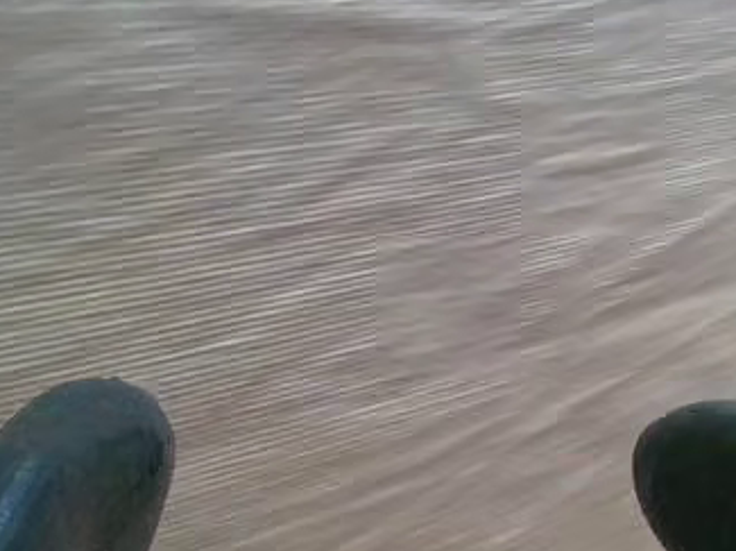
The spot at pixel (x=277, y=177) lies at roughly 8.6 in from the camera.
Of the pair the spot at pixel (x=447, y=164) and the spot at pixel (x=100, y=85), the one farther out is the spot at pixel (x=447, y=164).
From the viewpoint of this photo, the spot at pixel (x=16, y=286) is 7.6 in away.
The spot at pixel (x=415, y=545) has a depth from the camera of 10.2 in.
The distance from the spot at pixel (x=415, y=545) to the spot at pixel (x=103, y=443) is 7.5 in.
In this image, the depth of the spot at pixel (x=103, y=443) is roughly 3.3 in.
